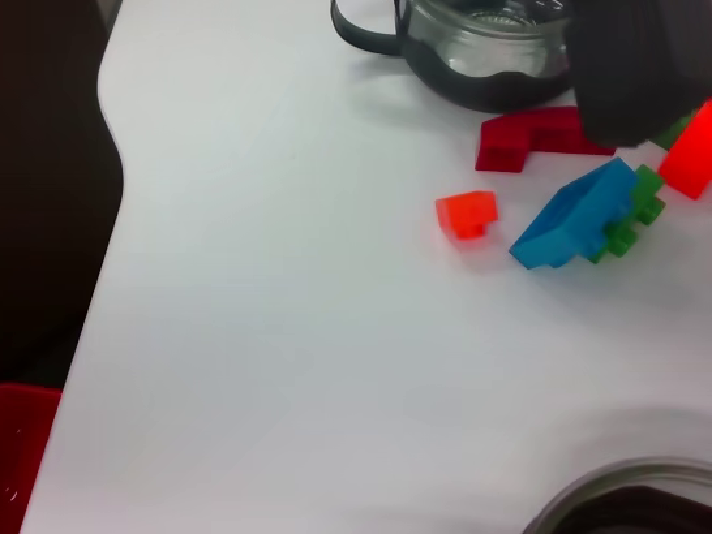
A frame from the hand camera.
- the blue block at (569, 219) depth: 9.1 inches
- the small orange block at (467, 214) real width: 0.7 inches
